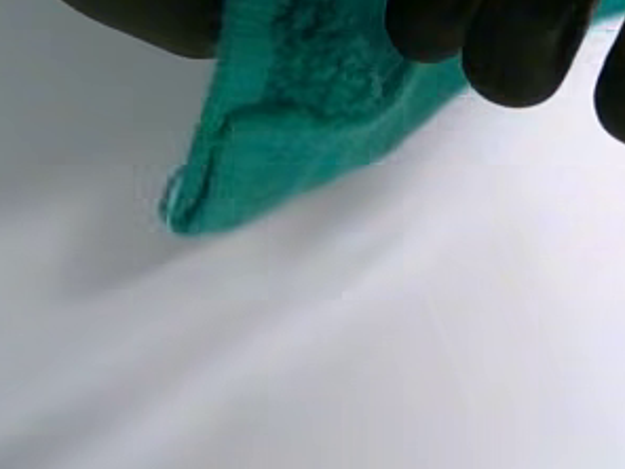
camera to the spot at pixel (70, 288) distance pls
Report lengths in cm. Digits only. 18.5
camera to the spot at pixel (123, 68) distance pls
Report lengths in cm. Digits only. 19.3
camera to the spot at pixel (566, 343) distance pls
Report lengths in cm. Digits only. 26.1
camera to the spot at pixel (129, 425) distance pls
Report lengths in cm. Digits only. 19.0
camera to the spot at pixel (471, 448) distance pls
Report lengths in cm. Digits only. 23.8
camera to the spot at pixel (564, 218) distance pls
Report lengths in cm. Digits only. 26.5
